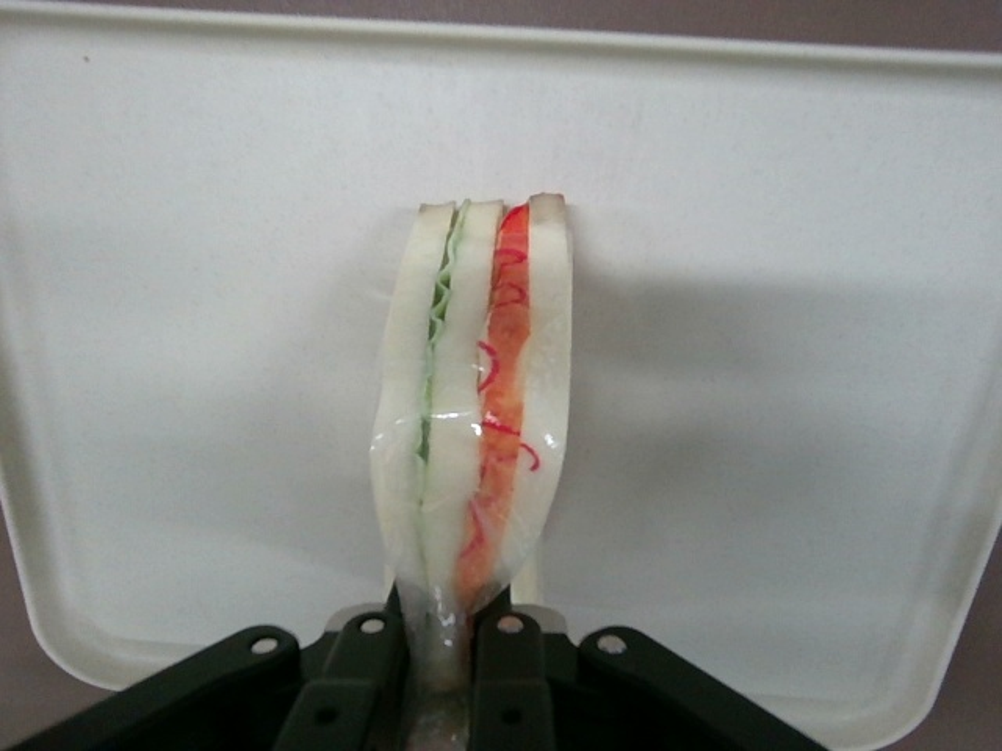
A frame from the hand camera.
Operator: Which side of the cream tray at 190,313 do I nudge, right or left, so it ends up closer to the middle of the image?
A: left
B: right
Robot: A
Operator: If the cream tray at 190,313 were pushed to the left in the image, would it end up nearer the photo's centre?
A: no
B: yes
Robot: A
